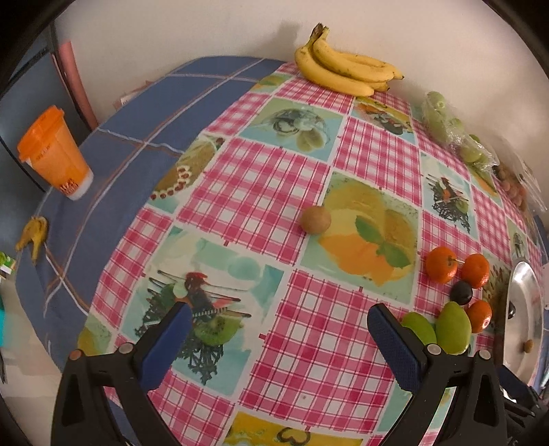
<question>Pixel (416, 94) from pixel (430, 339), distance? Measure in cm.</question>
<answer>48.0 centimeters</answer>
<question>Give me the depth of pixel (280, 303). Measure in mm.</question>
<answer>161 millimeters</answer>
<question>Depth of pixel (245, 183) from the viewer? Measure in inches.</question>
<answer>8.1 inches</answer>
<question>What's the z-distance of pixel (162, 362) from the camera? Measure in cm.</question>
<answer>6.7 centimeters</answer>
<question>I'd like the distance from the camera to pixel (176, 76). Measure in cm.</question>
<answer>33.2 centimeters</answer>
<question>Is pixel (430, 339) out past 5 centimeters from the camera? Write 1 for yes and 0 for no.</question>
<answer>1</answer>
